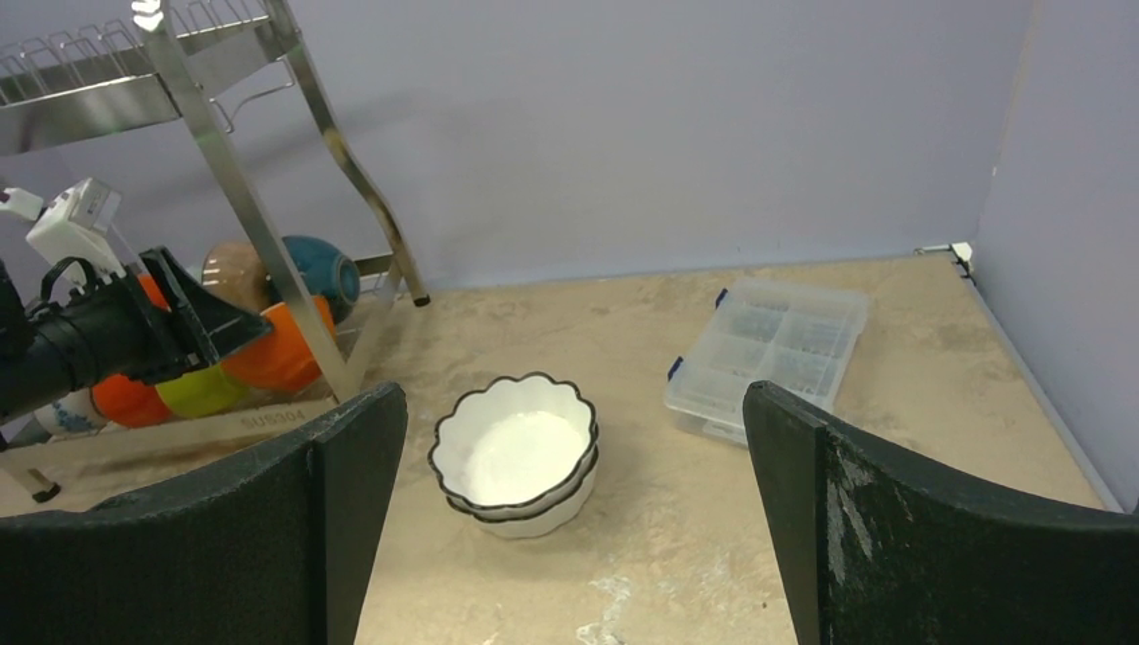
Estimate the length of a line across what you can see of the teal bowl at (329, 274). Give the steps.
Real size ≈ 10.0 cm
Opposite edges: (296, 235), (354, 304)
Size in the image = √((354 − 296)² + (304 − 235)²) = 90 px
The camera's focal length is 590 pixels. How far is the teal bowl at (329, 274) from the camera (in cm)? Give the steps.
Depth = focal length × real size / size in the image = 590 × 10.0 / 90 = 65.6 cm
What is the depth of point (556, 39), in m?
0.628
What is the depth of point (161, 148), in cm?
78.6
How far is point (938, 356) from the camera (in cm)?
55.0
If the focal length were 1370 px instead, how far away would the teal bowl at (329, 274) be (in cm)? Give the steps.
Depth = focal length × real size / size in the image = 1370 × 10.0 / 90 = 152.2 cm
